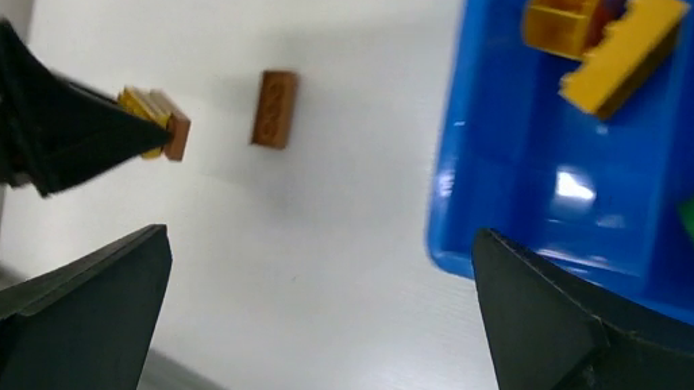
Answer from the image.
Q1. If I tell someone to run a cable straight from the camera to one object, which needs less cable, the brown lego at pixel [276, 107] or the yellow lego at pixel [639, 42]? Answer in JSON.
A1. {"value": "the yellow lego"}

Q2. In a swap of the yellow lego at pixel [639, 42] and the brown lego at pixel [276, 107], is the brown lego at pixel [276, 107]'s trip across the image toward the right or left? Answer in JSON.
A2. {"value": "right"}

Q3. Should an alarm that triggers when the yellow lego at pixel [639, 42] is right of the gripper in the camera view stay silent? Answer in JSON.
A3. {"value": "no"}

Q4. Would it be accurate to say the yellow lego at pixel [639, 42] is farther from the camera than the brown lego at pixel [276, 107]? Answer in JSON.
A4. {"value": "no"}

